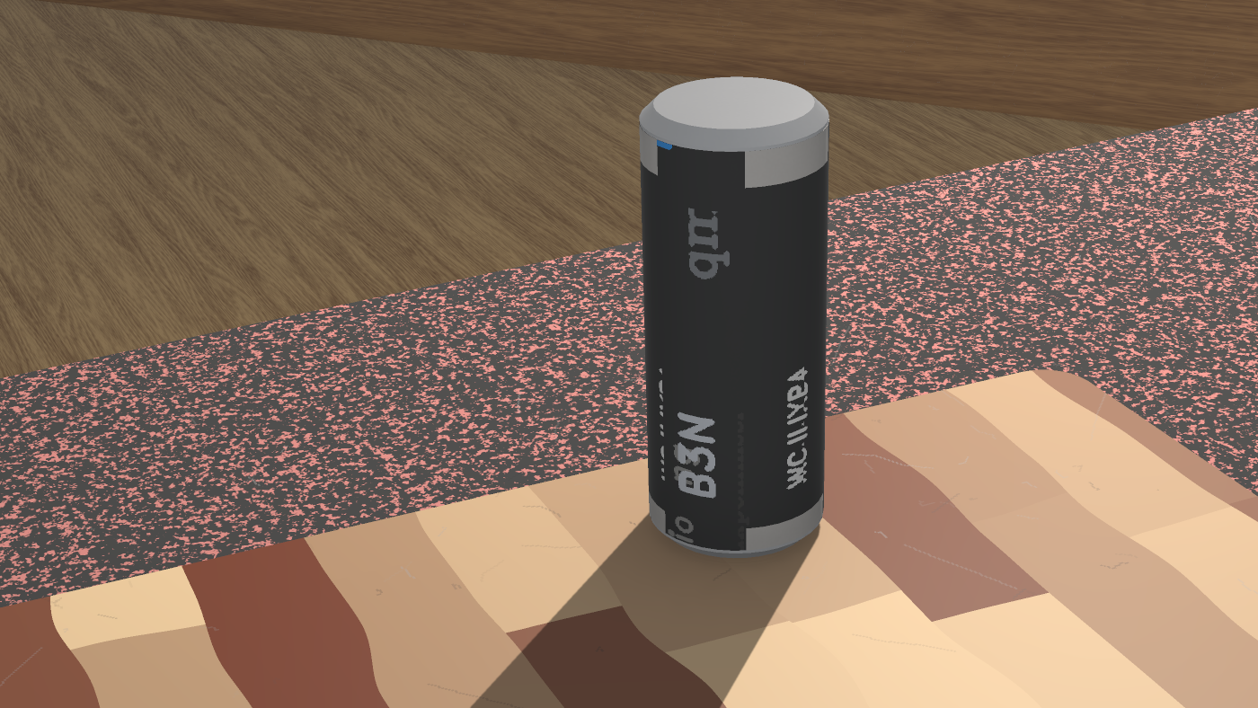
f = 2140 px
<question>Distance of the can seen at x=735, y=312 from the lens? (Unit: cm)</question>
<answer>roughly 59.6 cm</answer>
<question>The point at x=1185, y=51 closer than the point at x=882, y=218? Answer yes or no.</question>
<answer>no</answer>
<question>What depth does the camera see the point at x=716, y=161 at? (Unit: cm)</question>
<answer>roughly 57.8 cm</answer>
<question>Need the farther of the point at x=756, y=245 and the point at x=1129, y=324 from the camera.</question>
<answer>the point at x=1129, y=324</answer>
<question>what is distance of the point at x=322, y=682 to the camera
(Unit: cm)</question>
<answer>roughly 58.2 cm</answer>
